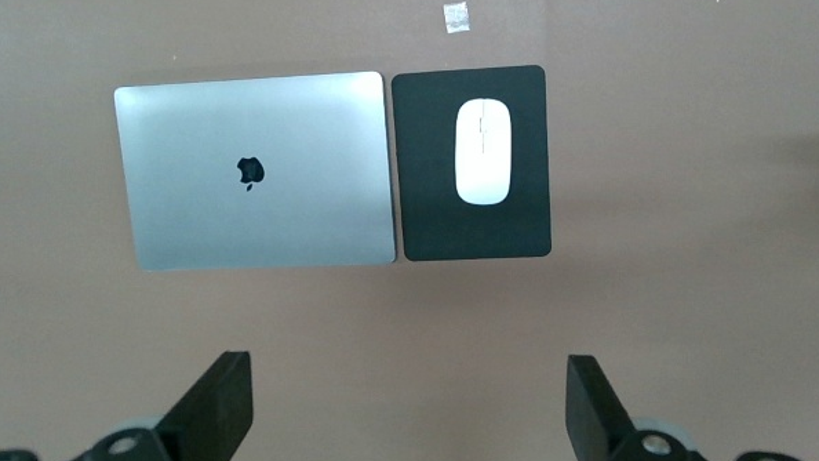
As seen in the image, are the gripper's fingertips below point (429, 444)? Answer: no
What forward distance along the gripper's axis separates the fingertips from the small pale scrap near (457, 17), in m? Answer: 0.408 m
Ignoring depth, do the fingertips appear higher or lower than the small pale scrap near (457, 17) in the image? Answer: lower
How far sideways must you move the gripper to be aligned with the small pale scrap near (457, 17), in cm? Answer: 2.3 cm right
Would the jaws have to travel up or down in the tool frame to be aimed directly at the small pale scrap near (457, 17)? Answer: up
